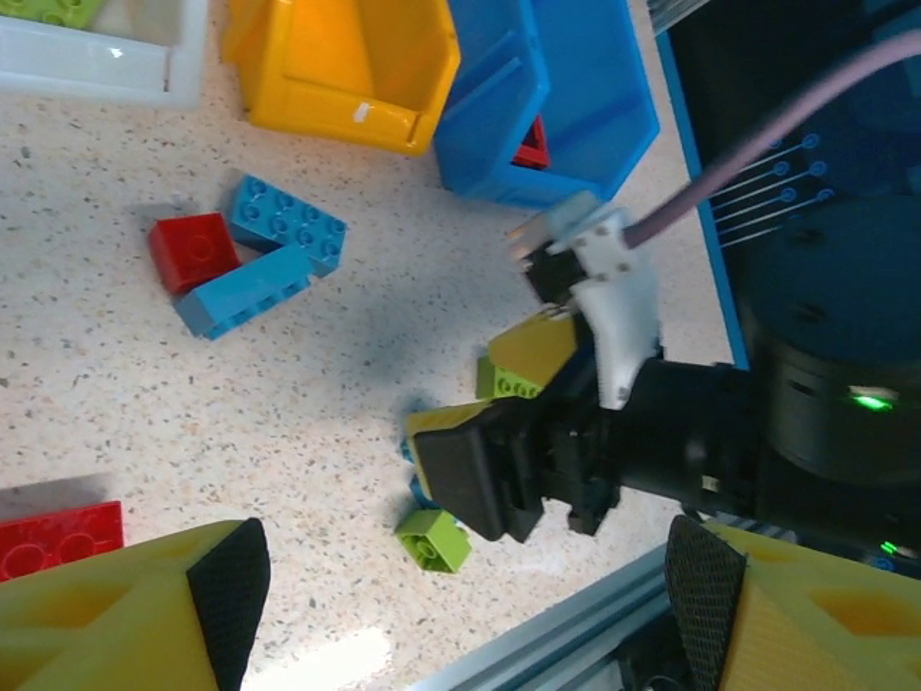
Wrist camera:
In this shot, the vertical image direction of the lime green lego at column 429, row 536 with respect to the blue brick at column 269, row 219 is down.
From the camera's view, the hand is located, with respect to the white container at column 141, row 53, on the right.
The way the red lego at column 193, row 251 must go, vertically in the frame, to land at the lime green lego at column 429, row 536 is down.
